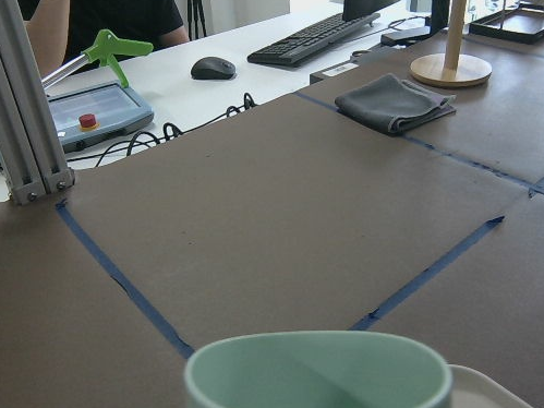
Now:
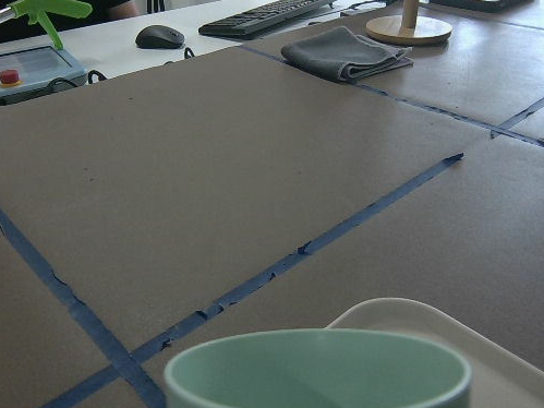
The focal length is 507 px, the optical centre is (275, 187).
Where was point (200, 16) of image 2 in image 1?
[246, 42]
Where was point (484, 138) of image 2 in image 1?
[523, 197]
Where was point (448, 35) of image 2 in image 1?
[488, 76]
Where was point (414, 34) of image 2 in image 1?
[456, 76]
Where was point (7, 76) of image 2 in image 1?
[86, 121]
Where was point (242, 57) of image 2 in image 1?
[299, 106]
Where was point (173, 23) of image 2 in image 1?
[223, 51]
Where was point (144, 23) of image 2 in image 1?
[195, 52]
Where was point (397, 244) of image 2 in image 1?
[450, 309]
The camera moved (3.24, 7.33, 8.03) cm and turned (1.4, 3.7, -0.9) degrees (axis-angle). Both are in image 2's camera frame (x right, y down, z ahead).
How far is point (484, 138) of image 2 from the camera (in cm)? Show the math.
In image 1: (523, 197)
Lens distortion: small
With the camera's turn undone = (523, 197) rotated by (-1.4, -3.7, 0.9) degrees = (484, 212)
Parallax in y = 212 − 138 = 74 px
Pixels from centre = 212 − 187 = 25 px
Depth = (focal length × move down − pixels from centre × move ahead) / parallax = (507 × 7.33 − 25 × 8.03) / 74 = (3716.31 − 200.75) / 74 = 3515.56 / 74 = 47.5 cm
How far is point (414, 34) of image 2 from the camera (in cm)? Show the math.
In image 1: (456, 76)
Lens distortion: small
With the camera's turn undone = (456, 76) rotated by (-1.4, -3.7, 0.9) degrees = (421, 94)
Parallax in y = 94 − 34 = 60 px
Pixels from centre = 94 − 187 = -93 px
Depth = (focal length × move down − pixels from centre × move ahead) / parallax = (507 × 7.33 − (-93) × 8.03) / 60 = (3716.31 − (-746.79)) / 60 = 4463.1 / 60 = 74.4 cm
